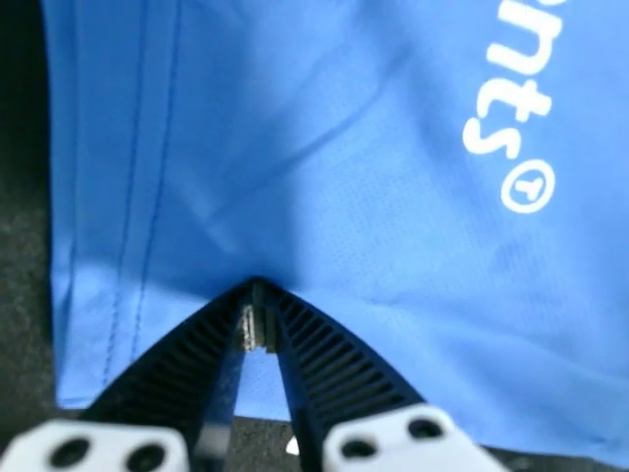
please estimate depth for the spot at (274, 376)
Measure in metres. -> about 0.140 metres
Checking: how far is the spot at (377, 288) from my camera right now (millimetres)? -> about 136 millimetres
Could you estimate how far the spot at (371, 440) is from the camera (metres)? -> about 0.076 metres
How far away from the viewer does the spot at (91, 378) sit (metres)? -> about 0.138 metres
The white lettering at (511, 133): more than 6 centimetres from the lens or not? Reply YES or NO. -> YES
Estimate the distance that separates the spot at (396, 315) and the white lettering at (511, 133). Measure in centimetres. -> about 6.3 centimetres
